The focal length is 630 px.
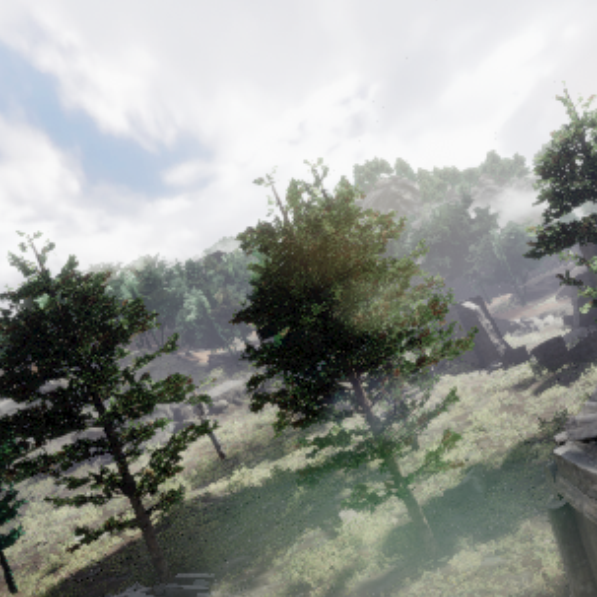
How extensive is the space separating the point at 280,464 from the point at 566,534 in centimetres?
2255

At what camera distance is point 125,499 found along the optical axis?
3381cm

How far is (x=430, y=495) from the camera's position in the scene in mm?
19383

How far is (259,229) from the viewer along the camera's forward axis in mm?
15677

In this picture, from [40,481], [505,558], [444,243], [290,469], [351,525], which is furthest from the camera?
[444,243]

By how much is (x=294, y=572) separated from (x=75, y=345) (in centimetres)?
879

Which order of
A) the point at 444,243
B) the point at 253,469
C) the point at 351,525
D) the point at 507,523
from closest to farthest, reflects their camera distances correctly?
the point at 507,523 < the point at 351,525 < the point at 253,469 < the point at 444,243

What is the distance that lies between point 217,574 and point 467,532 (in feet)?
27.0

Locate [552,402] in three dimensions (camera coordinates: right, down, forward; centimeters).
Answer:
(1055, 435, 2460)

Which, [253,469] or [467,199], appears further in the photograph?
[467,199]

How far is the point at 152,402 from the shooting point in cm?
2062

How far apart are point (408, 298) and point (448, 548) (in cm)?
1184

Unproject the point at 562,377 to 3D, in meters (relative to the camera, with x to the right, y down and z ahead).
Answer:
(12.32, 3.70, 27.70)

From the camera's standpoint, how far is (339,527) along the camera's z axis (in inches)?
731

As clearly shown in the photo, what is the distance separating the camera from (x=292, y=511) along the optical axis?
72.4 ft

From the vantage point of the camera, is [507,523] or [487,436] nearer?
[507,523]

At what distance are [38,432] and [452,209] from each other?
6159 cm

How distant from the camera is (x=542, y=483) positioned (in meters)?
17.0

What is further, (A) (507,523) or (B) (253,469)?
(B) (253,469)

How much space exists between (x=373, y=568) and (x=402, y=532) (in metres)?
1.48

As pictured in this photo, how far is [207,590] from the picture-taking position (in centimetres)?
1802

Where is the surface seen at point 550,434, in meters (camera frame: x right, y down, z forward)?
(8.87, 4.79, 20.78)

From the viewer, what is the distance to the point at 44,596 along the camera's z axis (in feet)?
74.0
